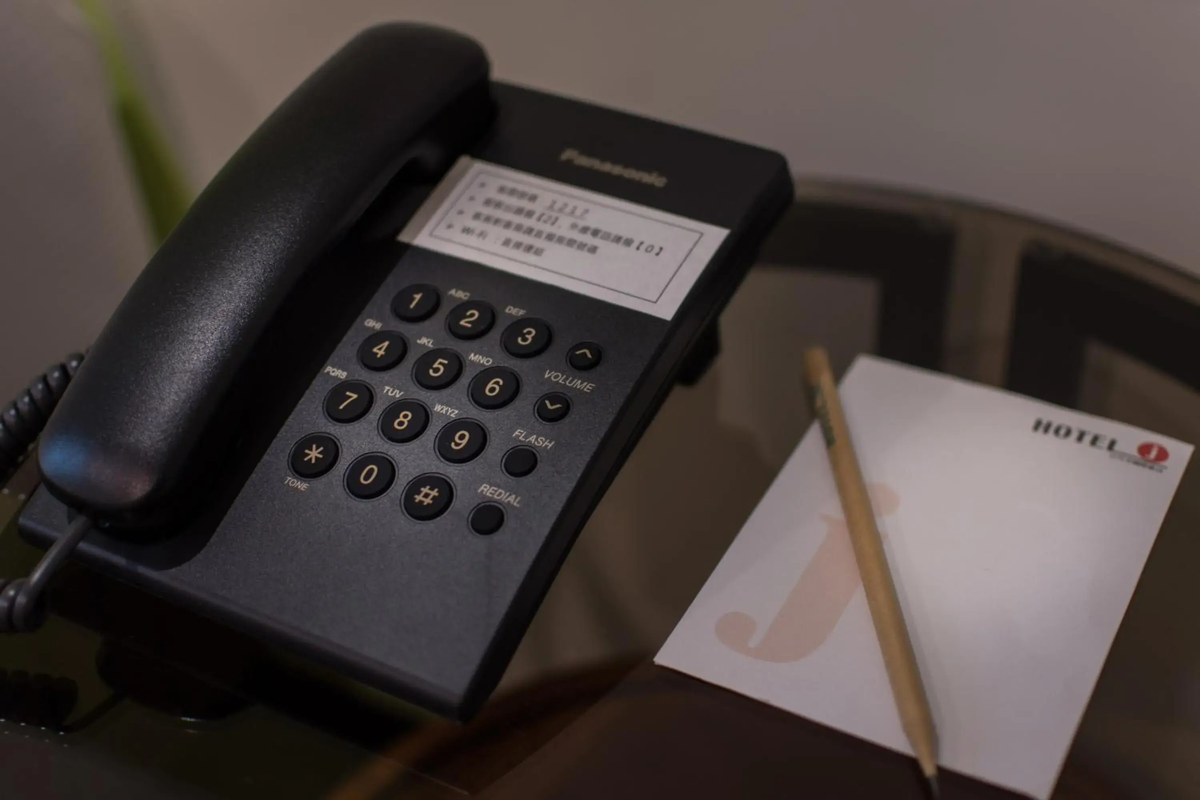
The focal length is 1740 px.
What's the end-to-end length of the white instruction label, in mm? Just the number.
87
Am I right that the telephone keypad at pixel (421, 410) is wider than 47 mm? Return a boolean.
True
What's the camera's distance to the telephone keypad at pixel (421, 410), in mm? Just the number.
488
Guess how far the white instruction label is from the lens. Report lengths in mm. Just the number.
529
